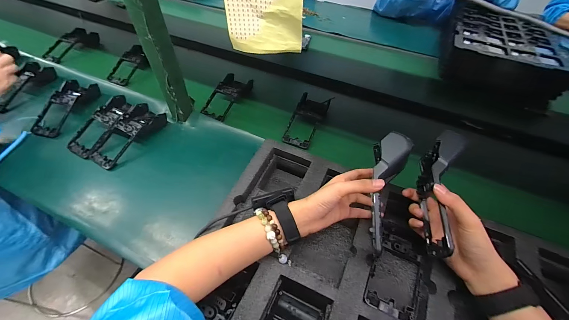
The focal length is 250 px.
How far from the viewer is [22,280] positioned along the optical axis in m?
0.769

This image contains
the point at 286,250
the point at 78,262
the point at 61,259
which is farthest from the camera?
the point at 78,262

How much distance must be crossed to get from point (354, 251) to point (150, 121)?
21.26 inches

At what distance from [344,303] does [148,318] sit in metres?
0.241

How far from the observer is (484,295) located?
32.1 centimetres

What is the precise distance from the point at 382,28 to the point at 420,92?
455 millimetres

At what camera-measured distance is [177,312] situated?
24.8cm

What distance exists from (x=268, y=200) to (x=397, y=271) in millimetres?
230

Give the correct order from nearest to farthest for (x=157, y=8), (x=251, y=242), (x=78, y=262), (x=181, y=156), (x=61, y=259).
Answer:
(x=251, y=242) → (x=157, y=8) → (x=181, y=156) → (x=61, y=259) → (x=78, y=262)

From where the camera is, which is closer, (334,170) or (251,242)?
(251,242)

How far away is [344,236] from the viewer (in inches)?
16.54

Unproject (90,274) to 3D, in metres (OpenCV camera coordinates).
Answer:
(-0.821, 0.487, 1.051)

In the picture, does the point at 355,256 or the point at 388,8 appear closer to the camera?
the point at 355,256

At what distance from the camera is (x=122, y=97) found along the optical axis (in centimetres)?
66.8

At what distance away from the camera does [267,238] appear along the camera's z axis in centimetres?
34.3

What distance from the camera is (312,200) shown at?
363mm

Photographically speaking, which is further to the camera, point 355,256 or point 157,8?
point 157,8

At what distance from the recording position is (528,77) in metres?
0.726

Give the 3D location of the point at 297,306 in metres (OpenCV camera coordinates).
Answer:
(0.020, 0.233, 0.394)

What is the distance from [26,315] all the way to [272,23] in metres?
1.447

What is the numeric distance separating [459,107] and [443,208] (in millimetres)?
646

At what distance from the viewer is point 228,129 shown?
25.25 inches

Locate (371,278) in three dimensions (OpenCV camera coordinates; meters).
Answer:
(0.129, 0.178, 0.372)
